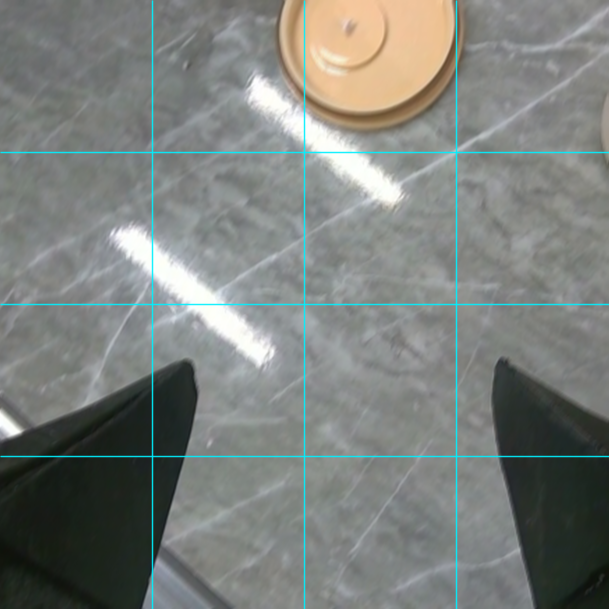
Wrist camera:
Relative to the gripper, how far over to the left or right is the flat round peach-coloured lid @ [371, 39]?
1.0 cm right.
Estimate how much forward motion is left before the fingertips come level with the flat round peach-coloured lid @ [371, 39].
25.2 cm.
